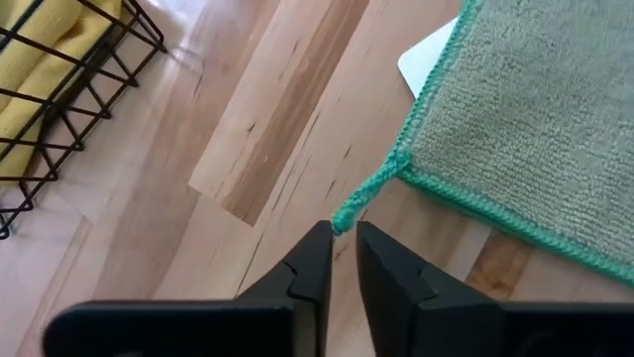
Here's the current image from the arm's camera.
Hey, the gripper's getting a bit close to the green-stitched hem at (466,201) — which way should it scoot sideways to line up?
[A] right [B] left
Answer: A
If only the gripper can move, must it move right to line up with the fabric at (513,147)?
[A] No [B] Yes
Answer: B
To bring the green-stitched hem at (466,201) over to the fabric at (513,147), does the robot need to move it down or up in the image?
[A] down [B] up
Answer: B
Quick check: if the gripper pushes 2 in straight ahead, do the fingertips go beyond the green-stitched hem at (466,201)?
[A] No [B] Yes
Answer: B
